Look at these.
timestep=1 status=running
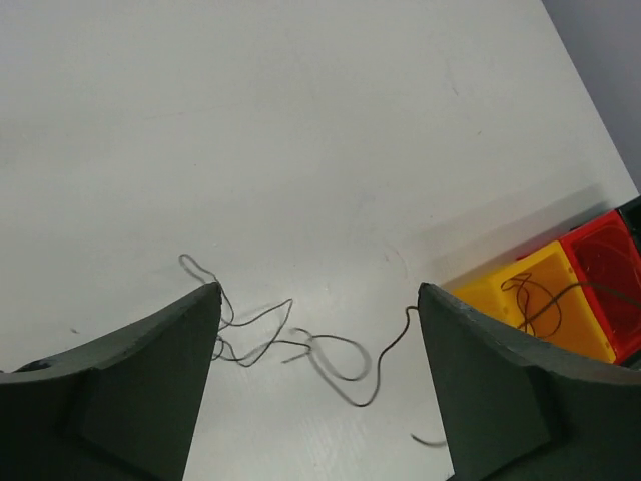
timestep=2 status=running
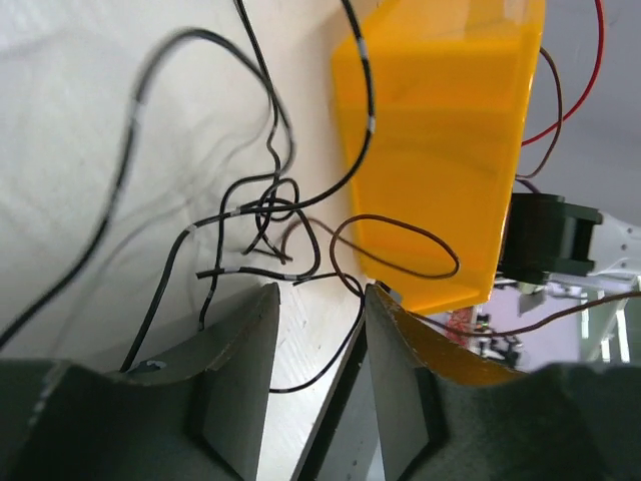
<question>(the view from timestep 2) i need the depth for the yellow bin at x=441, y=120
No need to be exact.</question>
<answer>About 16 cm.</answer>
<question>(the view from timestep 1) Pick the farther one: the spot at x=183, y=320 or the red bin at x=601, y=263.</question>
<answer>The red bin at x=601, y=263.</answer>
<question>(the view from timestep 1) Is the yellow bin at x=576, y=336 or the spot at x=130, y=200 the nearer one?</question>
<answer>The spot at x=130, y=200.</answer>
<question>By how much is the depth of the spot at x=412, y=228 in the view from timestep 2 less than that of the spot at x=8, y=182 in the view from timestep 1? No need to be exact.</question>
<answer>11 cm.</answer>
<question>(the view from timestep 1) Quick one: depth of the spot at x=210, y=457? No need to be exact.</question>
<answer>About 33 cm.</answer>
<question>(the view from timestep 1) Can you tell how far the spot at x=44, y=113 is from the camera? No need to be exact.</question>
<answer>About 35 cm.</answer>
